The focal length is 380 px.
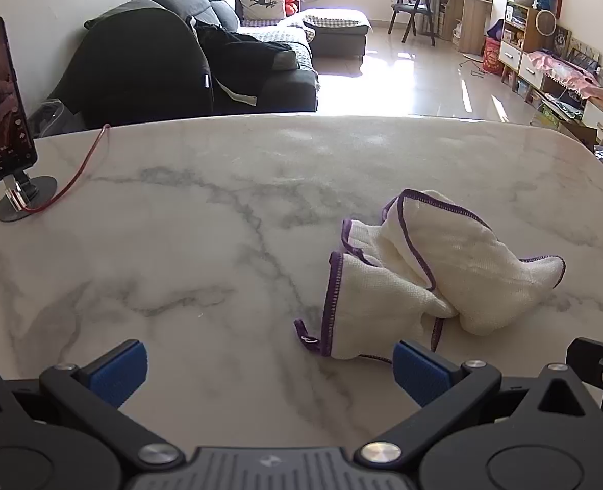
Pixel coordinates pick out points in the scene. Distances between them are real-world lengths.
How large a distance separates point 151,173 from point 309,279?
8.40 inches

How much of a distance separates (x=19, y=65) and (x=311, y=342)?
1.065 m

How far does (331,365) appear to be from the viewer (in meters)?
0.218

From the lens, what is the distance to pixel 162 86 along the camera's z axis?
94.3 cm

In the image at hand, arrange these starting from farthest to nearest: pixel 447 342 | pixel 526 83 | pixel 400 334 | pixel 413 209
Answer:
pixel 526 83
pixel 413 209
pixel 447 342
pixel 400 334

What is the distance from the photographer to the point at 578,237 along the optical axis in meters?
0.305

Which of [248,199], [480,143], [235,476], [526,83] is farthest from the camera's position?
[526,83]

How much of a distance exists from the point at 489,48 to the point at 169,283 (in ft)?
12.660

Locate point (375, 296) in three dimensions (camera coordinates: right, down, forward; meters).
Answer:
(0.038, 0.026, 0.193)

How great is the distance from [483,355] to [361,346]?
0.091 meters

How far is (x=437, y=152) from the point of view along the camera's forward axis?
0.401 m

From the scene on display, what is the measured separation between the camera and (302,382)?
8.27 inches

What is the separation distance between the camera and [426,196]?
261mm

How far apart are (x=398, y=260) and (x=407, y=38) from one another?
4.371 m

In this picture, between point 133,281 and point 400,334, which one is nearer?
point 400,334

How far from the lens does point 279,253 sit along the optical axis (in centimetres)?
28.6

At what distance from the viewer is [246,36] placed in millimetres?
1202

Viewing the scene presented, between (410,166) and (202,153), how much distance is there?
0.722ft

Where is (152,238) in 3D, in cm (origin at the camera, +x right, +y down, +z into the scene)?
(-12.1, -0.6, 29.5)

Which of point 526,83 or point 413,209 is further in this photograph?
point 526,83

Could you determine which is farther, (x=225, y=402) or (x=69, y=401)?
(x=225, y=402)

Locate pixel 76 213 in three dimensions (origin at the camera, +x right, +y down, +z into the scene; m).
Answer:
(-0.215, -0.032, 0.320)

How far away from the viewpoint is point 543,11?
7.089 ft
